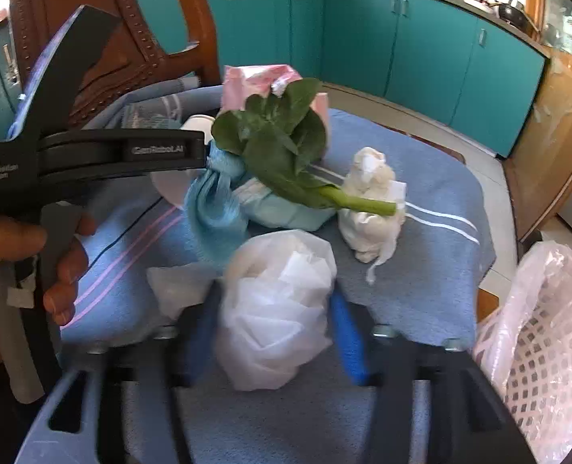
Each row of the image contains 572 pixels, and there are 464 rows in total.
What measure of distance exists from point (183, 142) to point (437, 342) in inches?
7.49

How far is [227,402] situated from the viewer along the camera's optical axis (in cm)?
10.9

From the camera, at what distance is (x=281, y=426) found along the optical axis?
0.101 meters

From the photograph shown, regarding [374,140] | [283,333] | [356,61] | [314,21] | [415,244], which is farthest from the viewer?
[356,61]

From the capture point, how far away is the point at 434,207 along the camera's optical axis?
7.34 inches

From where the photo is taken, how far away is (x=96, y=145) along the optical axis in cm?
7.7

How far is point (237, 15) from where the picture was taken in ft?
1.950

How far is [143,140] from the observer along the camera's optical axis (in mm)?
97

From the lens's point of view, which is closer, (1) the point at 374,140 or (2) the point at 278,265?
(2) the point at 278,265

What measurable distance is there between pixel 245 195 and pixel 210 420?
0.142 metres

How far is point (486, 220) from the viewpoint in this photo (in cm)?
19.5

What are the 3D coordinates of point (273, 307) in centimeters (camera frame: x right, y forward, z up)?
(-0.5, 9.9, -3.1)

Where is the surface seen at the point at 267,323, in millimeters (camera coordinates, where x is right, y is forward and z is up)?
(-7, 97, -38)

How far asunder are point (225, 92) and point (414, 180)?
20.5 centimetres

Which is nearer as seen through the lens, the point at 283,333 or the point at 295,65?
the point at 283,333

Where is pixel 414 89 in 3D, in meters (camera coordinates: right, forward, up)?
(0.725, 1.073, 0.780)

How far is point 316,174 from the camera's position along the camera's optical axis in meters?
0.215

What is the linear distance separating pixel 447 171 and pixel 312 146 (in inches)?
6.46

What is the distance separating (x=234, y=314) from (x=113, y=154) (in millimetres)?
90

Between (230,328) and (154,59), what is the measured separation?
0.329m

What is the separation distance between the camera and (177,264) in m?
0.164

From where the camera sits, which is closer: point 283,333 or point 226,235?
point 283,333

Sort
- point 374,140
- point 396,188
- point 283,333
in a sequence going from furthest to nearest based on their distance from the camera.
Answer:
point 374,140, point 396,188, point 283,333
